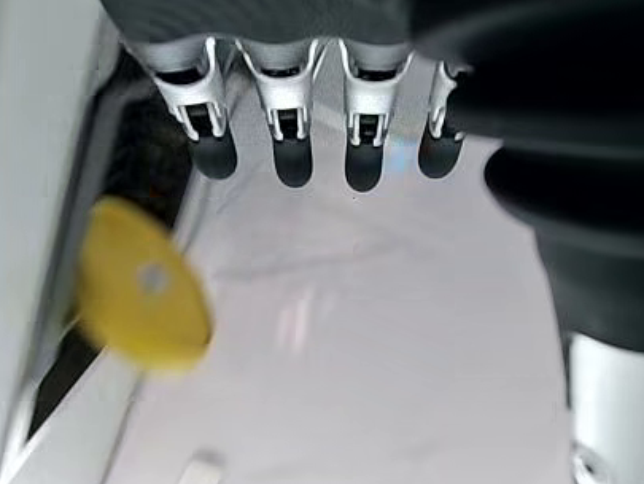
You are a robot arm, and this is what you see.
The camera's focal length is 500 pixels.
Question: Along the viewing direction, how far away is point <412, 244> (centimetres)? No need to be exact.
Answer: 76

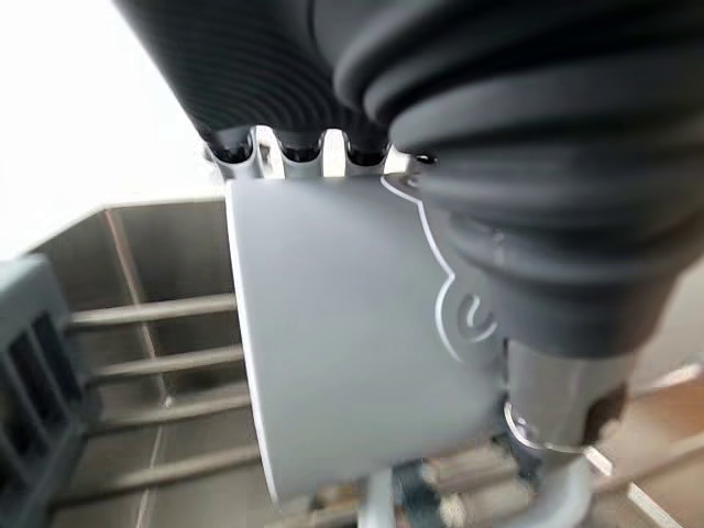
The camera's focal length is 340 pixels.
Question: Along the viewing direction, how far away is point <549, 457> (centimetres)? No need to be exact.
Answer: 8

